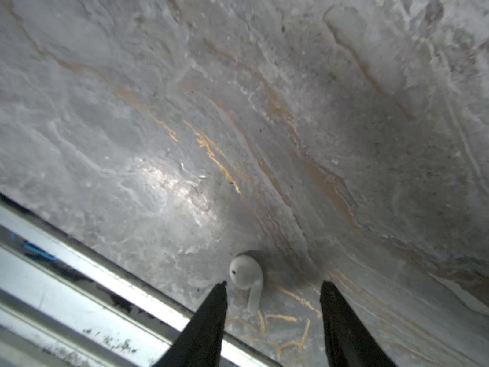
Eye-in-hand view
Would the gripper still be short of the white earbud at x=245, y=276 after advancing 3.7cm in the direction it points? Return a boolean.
False
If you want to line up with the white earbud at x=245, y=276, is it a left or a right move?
Left
